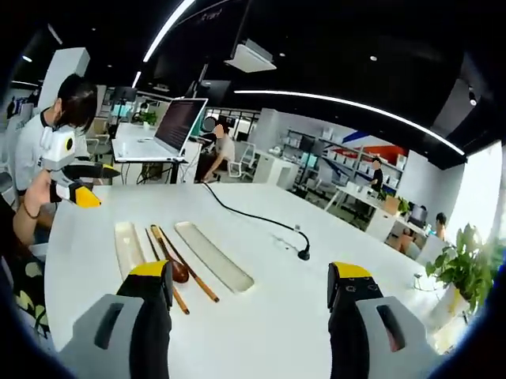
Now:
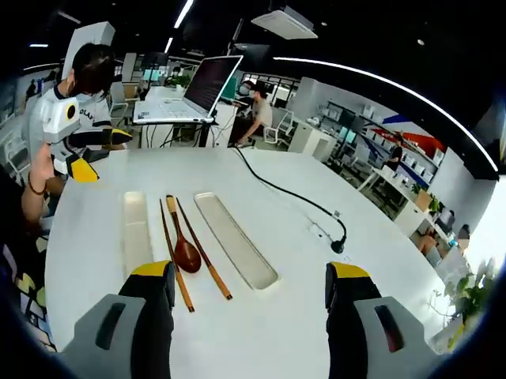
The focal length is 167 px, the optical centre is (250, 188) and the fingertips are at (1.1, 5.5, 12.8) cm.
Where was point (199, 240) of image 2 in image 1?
[184, 258]
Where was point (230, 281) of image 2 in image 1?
[215, 287]
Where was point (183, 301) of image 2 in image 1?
[177, 305]
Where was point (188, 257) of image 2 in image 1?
[178, 270]
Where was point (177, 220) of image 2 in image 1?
[163, 244]
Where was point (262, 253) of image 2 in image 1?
[237, 265]
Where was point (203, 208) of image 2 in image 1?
[183, 234]
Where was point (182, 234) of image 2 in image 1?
[169, 255]
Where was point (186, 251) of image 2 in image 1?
[175, 266]
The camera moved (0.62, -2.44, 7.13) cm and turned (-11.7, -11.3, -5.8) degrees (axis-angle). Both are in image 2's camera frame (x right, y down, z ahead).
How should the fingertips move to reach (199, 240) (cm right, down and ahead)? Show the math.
In image 1: (184, 258)
Lens distortion: too large to triangulate
Estimated depth ≈ 27.3 cm
Right of the camera ≈ -8.9 cm
Down from the camera ≈ 9.0 cm
Offset = (right, down, depth) − fingertips = (-8.9, 9.0, 27.3) − (1.1, 5.5, 12.8) = (-10.0, 3.5, 14.5) cm
Between the fingers? no
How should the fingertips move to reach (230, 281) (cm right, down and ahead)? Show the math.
In image 1: (215, 287)
Lens distortion: too large to triangulate
Estimated depth ≈ 22.6 cm
Right of the camera ≈ -3.1 cm
Down from the camera ≈ 14.2 cm
Offset = (right, down, depth) − fingertips = (-3.1, 14.2, 22.6) − (1.1, 5.5, 12.8) = (-4.2, 8.7, 9.8) cm
Between the fingers? no
